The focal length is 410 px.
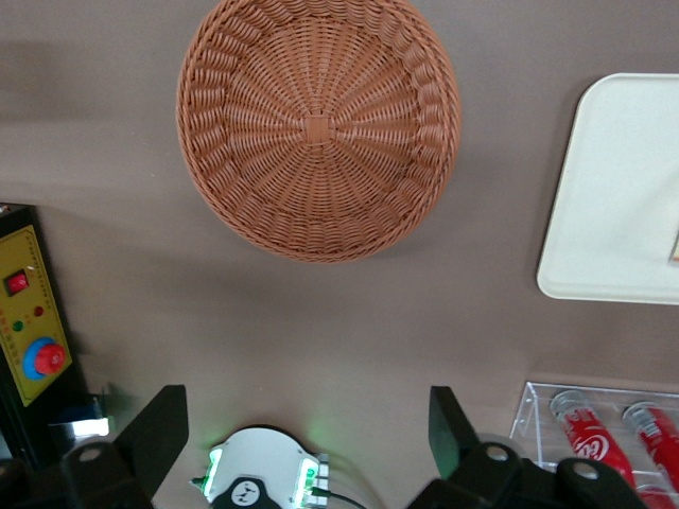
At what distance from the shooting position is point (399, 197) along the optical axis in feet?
1.550

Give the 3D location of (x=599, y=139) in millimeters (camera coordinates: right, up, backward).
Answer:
(284, 133, -451)

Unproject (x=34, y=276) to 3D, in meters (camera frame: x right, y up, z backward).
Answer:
(-0.415, -0.022, -0.550)

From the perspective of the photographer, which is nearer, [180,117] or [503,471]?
[503,471]

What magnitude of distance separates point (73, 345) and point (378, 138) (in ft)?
1.865

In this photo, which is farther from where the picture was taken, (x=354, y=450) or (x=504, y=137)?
(x=354, y=450)

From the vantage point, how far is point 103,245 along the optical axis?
564mm

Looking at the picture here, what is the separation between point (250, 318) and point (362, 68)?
1.194 feet

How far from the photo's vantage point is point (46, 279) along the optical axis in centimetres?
57.2

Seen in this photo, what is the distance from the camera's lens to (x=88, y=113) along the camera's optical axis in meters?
0.488

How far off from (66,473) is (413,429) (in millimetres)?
633

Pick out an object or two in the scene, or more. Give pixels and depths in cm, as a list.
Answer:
- basket (319, 127): 45.5 cm

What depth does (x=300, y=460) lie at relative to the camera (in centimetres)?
66.3

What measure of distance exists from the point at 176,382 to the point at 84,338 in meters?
0.156

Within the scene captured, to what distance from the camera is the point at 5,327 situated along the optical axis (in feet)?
1.679

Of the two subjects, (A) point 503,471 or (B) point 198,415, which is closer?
(A) point 503,471

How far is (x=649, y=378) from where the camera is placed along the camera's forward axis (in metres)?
0.582

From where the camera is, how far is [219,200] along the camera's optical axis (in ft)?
1.529
